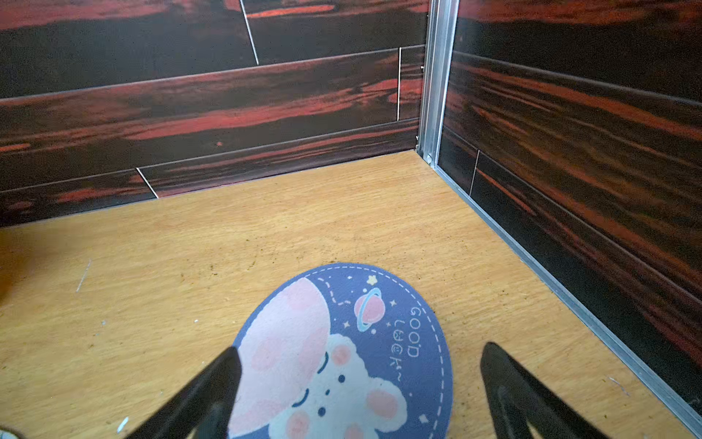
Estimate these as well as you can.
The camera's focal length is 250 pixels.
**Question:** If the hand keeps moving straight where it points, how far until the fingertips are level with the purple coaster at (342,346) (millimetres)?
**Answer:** 74 millimetres

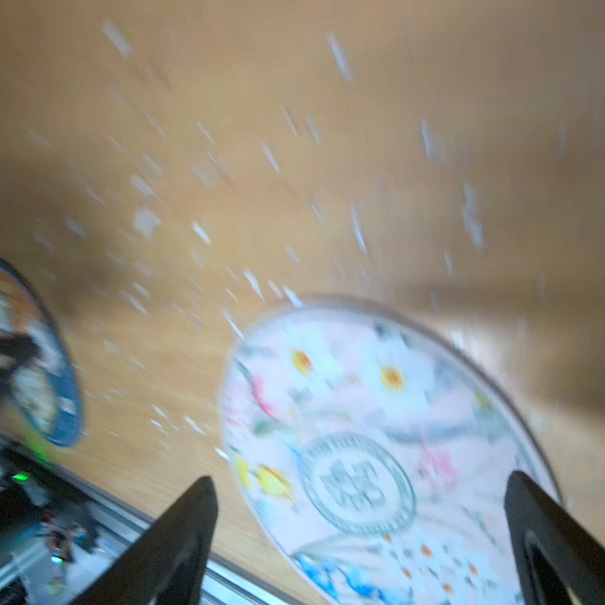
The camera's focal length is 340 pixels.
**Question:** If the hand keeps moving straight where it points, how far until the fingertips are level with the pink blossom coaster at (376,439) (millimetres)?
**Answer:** 46 millimetres

